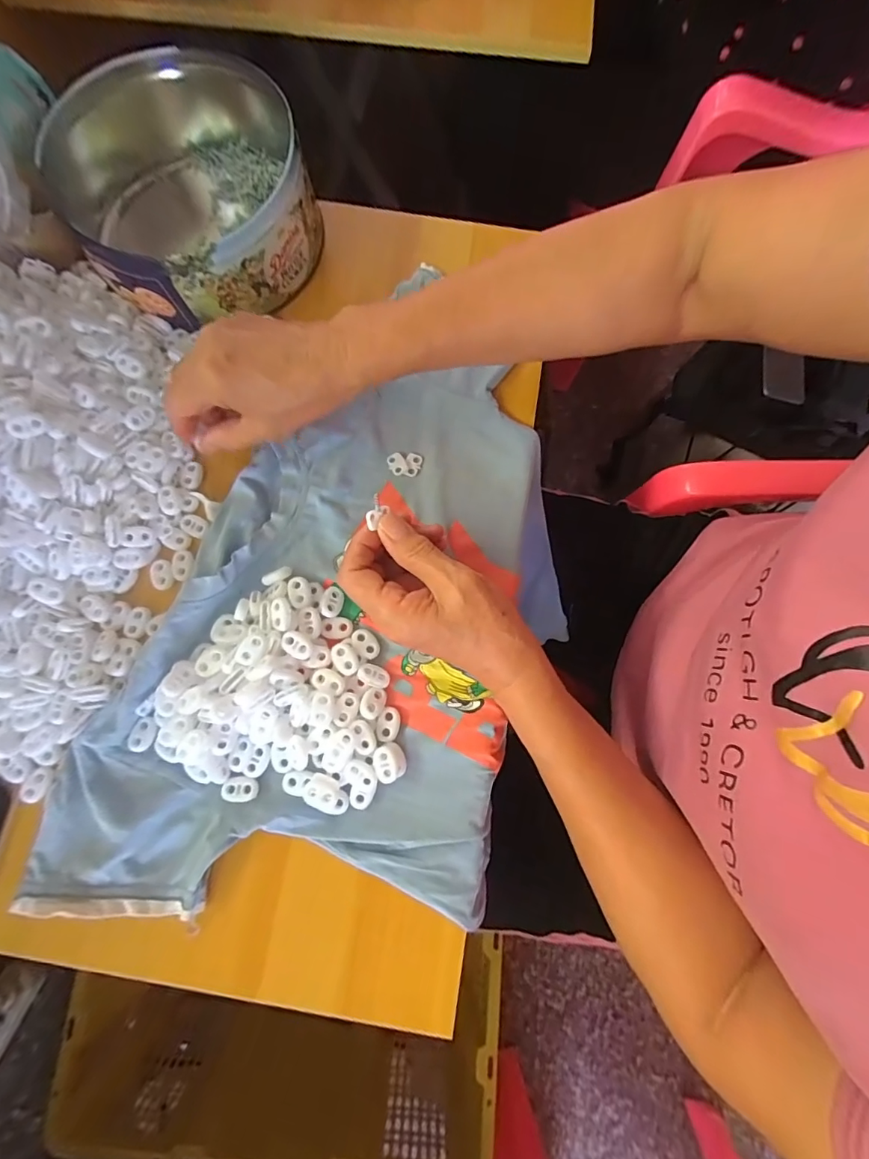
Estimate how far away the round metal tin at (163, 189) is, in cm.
38.5
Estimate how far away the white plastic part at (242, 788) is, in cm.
30.4
